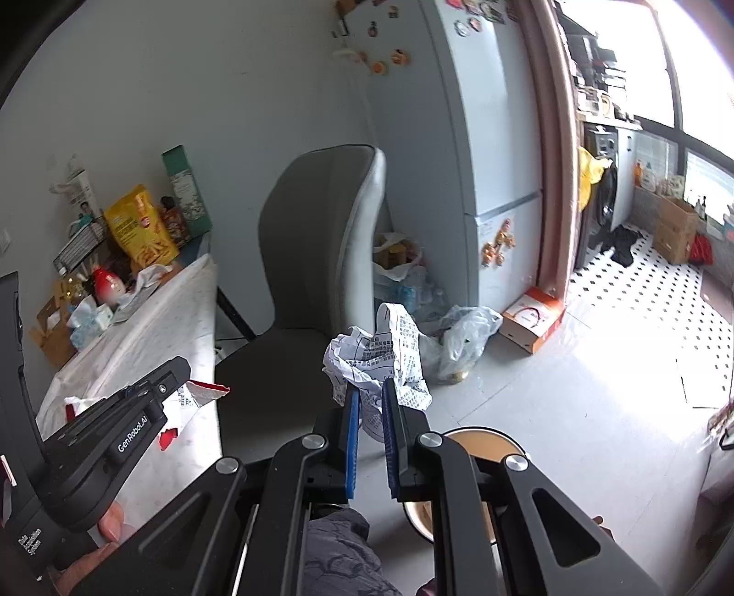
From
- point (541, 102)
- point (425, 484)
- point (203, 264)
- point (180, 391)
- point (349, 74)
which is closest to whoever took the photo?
point (425, 484)

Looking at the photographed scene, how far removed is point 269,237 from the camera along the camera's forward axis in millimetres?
691

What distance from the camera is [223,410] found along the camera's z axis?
611 mm

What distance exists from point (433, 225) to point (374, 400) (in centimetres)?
97.7

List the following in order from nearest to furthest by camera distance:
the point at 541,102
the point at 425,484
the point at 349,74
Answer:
the point at 425,484 < the point at 541,102 < the point at 349,74

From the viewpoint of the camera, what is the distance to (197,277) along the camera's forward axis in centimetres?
54.3

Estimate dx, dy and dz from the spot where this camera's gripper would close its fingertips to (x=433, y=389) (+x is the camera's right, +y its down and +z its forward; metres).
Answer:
(0.255, 0.251, 0.915)

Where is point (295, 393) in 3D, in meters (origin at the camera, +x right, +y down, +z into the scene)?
(-0.163, 0.181, 0.616)

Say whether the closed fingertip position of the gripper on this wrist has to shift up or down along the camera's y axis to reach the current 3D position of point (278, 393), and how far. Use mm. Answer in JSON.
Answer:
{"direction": "down", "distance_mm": 150}

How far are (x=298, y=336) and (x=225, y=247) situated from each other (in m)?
0.568

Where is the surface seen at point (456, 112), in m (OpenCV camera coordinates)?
(0.248, -0.559, 0.602)

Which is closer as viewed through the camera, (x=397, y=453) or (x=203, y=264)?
(x=397, y=453)

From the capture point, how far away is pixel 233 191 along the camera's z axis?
3.039ft

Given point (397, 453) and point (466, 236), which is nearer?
point (397, 453)

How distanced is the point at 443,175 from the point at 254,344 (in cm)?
78.5

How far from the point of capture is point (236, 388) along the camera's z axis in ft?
2.172

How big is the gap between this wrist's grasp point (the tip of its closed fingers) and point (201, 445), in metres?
0.225

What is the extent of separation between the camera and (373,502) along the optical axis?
76.1 cm

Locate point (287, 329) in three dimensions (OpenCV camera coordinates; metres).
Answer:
(-0.232, 0.043, 0.803)

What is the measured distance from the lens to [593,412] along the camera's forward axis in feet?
2.435

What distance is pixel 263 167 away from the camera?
0.931 metres

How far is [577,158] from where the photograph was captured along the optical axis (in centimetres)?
71.2

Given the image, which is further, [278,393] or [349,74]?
[349,74]

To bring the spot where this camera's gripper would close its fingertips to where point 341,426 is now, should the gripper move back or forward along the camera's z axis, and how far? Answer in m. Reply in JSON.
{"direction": "back", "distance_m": 0.043}

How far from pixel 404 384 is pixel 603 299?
1588 millimetres

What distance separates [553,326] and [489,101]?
3.033 feet

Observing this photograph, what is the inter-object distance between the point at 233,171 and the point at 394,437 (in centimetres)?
112.0
